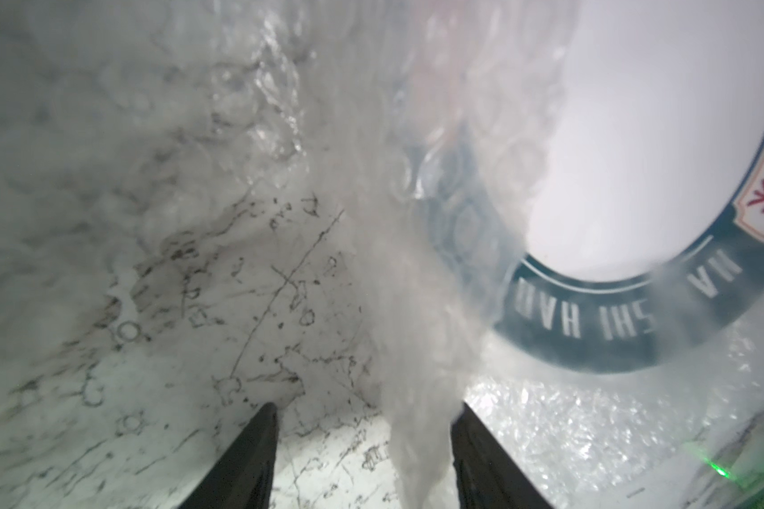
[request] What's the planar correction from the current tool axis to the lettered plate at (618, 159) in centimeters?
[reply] Lining up the fingers on the lettered plate at (618, 159) means moving them 7.8 centimetres right and 6.9 centimetres up.
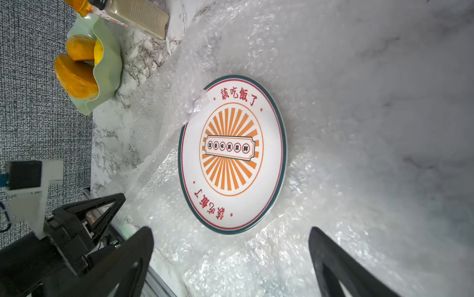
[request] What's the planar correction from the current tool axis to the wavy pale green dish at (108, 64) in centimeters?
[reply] Lining up the fingers on the wavy pale green dish means moving them 26.7 centimetres left and 7.3 centimetres up.
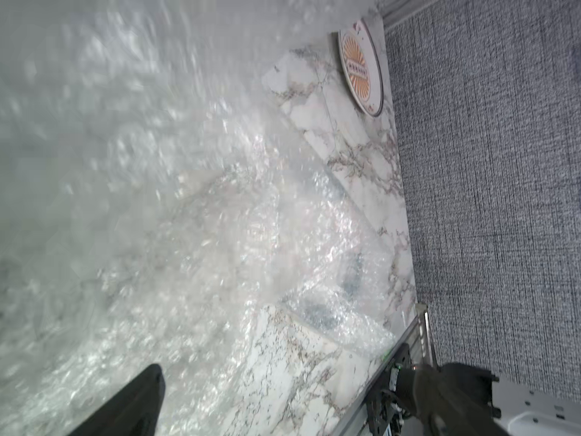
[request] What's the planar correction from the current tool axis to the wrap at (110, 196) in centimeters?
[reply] Lining up the fingers on the wrap at (110, 196) means moving them 10.8 centimetres left and 3.5 centimetres up.
